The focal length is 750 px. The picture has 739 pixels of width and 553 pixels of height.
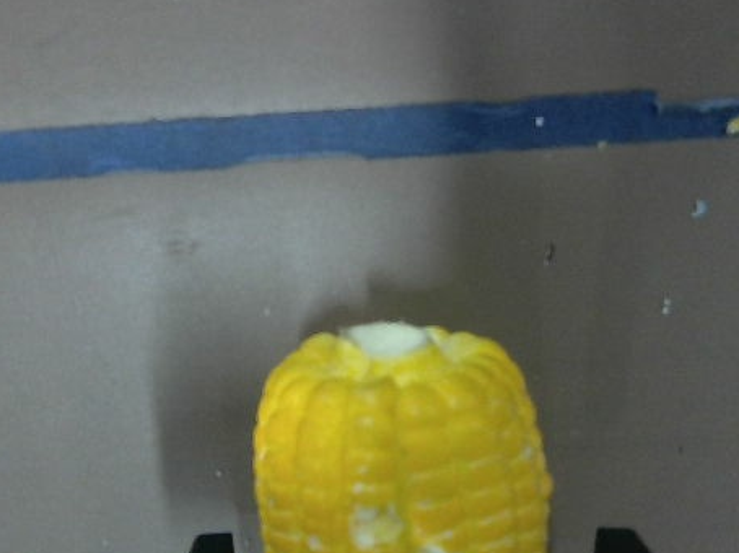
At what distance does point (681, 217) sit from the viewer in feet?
0.500

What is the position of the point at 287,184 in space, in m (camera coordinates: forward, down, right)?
(0.150, -0.018, -0.016)

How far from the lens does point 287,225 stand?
152mm

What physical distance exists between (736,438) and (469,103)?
91 mm

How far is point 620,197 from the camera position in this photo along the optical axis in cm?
15.2

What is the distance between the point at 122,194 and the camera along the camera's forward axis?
150 millimetres

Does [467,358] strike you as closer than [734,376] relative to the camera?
Yes

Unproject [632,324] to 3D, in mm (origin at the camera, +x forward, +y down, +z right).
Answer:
(157, 10, 54)

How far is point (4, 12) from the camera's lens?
0.469 feet

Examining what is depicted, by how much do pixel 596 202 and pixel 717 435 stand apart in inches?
2.26

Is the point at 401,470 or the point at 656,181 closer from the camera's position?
the point at 401,470

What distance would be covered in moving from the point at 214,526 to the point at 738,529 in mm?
115

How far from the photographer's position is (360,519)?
0.364ft

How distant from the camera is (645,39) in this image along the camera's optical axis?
14.6cm

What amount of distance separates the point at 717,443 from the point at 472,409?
3.00 inches

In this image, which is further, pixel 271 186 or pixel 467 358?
pixel 271 186

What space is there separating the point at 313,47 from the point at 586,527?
0.117 meters

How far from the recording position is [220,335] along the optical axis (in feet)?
0.511

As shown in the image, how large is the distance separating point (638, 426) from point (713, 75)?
0.072 metres

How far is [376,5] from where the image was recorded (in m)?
0.144

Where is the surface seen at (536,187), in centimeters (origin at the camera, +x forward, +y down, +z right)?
(15.1, -1.8, 3.3)
